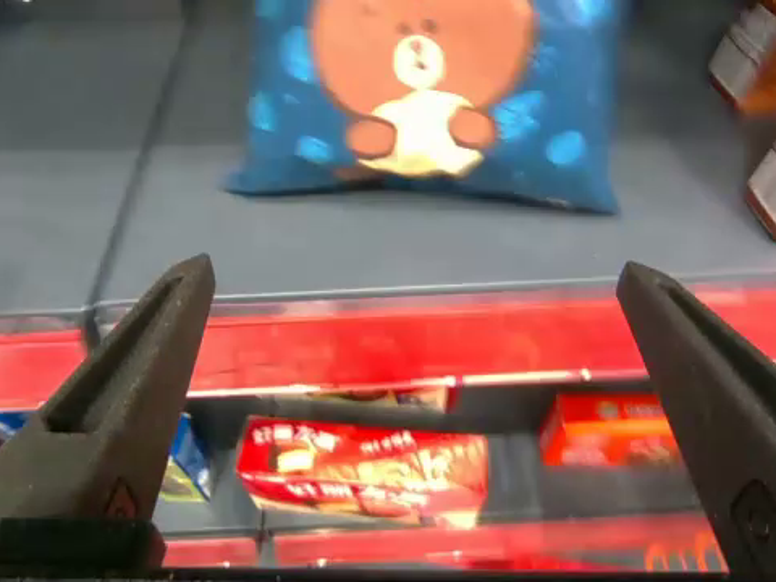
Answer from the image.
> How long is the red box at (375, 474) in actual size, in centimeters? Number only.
25.1
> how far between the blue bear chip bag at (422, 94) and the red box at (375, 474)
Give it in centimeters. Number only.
40.3
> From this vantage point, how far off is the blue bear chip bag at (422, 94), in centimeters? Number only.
22.6
